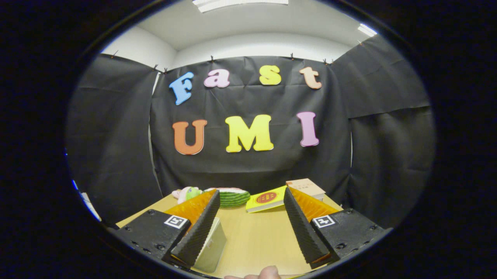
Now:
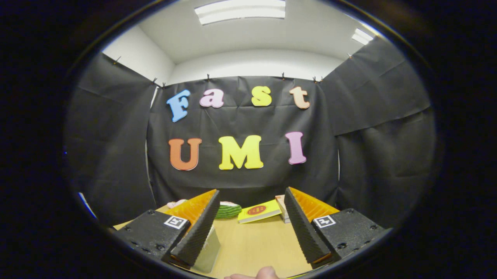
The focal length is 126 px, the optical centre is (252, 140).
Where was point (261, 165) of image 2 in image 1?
[271, 146]
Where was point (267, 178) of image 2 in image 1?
[278, 161]
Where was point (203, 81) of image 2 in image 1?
[206, 62]
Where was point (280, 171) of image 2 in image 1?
[292, 153]
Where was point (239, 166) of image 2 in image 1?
[247, 148]
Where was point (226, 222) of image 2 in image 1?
[234, 211]
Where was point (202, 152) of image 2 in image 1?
[208, 134]
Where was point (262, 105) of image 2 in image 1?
[271, 84]
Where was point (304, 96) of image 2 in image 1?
[315, 76]
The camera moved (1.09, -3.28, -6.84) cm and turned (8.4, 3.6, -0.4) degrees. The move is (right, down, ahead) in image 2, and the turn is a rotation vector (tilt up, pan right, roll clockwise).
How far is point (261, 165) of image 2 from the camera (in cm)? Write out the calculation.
Same point in image 1: (271, 146)
Lens distortion: small
With the camera's turn undone = (271, 146) rotated by (-8.4, -3.6, 0.4) degrees = (263, 165)
Shift in x = 263 - 261 = 2 px, too small to triangulate
Depth by eye ≈ 95.1 cm
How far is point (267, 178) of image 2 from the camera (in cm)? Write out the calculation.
Same point in image 1: (278, 161)
Lens distortion: too large to triangulate
Depth by eye ≈ 92.2 cm
